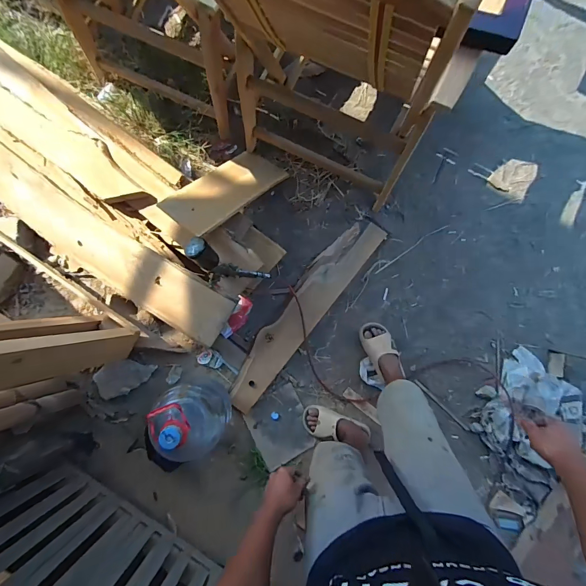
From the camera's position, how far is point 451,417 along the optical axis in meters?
1.299

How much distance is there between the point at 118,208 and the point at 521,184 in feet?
5.050

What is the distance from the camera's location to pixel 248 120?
126.7 centimetres

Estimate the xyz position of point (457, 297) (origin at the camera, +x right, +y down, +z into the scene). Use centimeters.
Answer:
(64.2, 1.8, 134.9)

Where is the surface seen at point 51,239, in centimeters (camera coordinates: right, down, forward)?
(-92.7, -20.8, 132.5)

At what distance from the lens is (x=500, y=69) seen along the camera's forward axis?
1363 millimetres

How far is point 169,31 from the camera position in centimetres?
138.8

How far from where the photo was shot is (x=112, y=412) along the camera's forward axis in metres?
1.255

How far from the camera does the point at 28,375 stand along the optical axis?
1.108m

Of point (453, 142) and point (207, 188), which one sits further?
point (453, 142)

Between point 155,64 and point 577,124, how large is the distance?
1.695 m

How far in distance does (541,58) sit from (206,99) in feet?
4.364

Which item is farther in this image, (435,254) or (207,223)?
(435,254)

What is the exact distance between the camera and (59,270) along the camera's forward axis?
135.5cm

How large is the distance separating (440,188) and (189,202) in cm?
96.7

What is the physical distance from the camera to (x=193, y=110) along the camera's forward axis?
4.387 ft

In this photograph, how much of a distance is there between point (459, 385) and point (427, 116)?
94.7cm

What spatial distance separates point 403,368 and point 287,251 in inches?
25.20

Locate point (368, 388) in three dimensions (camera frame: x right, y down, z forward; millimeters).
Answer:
(290, 368, 1320)

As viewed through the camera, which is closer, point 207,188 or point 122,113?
point 207,188

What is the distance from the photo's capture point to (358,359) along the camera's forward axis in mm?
1339
